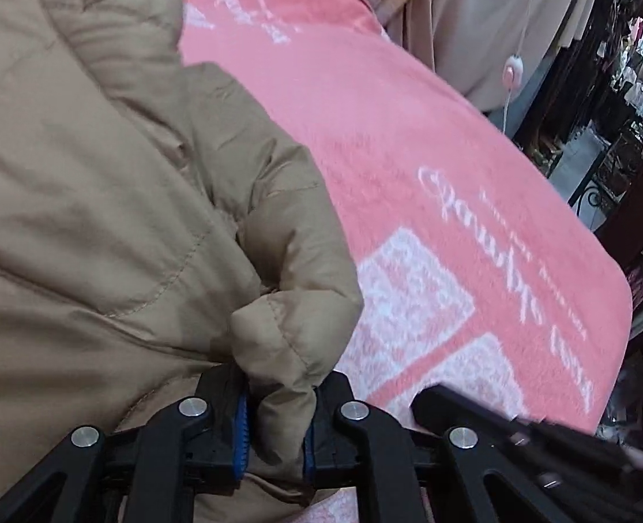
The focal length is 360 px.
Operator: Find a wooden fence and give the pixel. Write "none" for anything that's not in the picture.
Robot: none
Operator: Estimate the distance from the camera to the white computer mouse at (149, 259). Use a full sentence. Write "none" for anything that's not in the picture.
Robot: none
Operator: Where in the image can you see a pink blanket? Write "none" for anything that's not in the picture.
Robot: (448, 174)
